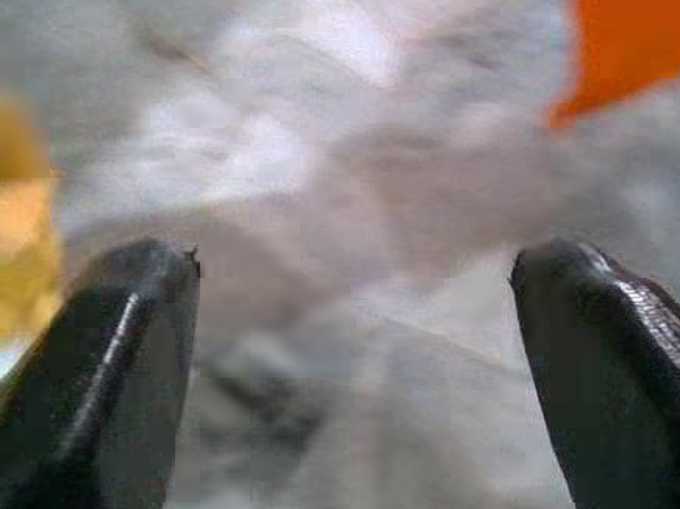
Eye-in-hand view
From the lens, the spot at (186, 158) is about 32.9 inches away.
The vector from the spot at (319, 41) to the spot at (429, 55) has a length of 6.2 inches.
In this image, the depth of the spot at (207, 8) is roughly 34.9 inches.
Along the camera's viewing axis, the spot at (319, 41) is 35.0 inches out.
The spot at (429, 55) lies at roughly 35.4 inches from the camera.
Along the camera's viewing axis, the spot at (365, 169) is 33.5 inches out.
